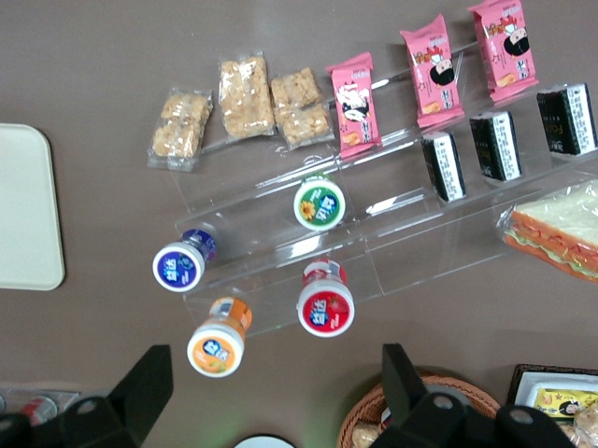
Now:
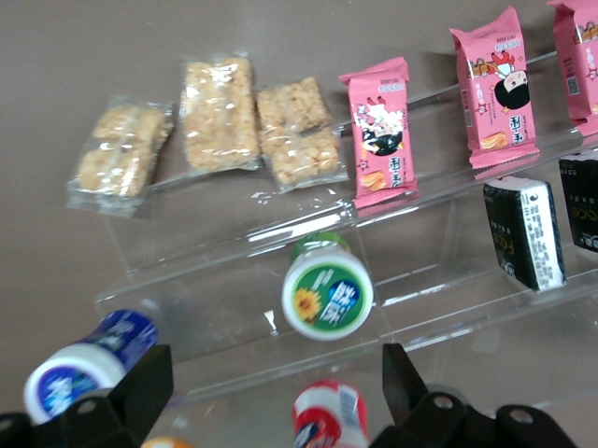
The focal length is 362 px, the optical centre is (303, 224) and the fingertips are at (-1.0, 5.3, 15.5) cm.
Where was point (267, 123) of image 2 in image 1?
[279, 102]
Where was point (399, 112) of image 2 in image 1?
[366, 91]
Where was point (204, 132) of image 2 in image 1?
[236, 110]
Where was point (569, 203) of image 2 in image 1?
[476, 148]
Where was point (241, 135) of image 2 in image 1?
[261, 112]
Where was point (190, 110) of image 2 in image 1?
[225, 95]
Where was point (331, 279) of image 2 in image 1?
[320, 195]
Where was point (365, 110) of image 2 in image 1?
[344, 91]
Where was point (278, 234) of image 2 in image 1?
[290, 178]
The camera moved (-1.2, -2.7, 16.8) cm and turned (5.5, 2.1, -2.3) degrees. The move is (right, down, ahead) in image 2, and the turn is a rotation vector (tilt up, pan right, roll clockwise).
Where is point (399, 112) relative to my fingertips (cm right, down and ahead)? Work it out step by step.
Same point in image 1: (366, 91)
Lens distortion: small
Without the rotation = (366, 91) rotated by (-5.5, -2.1, 2.3) degrees = (355, 132)
Shift in x = 355 - 399 = -44 px
Pixels from centre = 355 - 303 = 52 px
Depth = (focal length × move right - pixels from centre × move ahead) / shift = (362 × (-1.2) - 52 × 16.8) / (-44) = (-434.4 - 873.6) / (-44) = -1308 / (-44) = 29.7 cm
Right of the camera = (x - centre x) × depth / focal length = (399 - 303) × 29.7 / 362 = 7.9 cm
Down from the camera = (y - centre y) × depth / focal length = (112 - 224) × 29.7 / 362 = -9.2 cm
Offset = (right, down, depth) - fingertips = (7.9, -9.2, 29.7) - (-1.0, 5.3, 15.5) = (8.9, -14.5, 14.2) cm
If I closed now, would that point be between the fingertips? no
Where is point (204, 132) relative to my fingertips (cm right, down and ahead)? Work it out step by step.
Same point in image 1: (236, 110)
Lens distortion: small
Without the rotation = (236, 110) rotated by (-5.5, -2.1, 2.3) degrees = (228, 144)
Shift in x = 228 - 204 = 24 px
Pixels from centre = 228 - 303 = -75 px
Depth = (focal length × move right - pixels from centre × move ahead) / shift = (362 × (-1.2) - (-75) × 16.8) / 24 = (-434.4 - (-1260)) / 24 = 825.6 / 24 = 34.4 cm
Right of the camera ≈ -9.5 cm
Down from the camera ≈ -8.9 cm
Offset = (right, down, depth) - fingertips = (-9.5, -8.9, 34.4) - (-1.0, 5.3, 15.5) = (-8.5, -14.2, 18.9) cm
If I closed now, would that point be between the fingertips? no
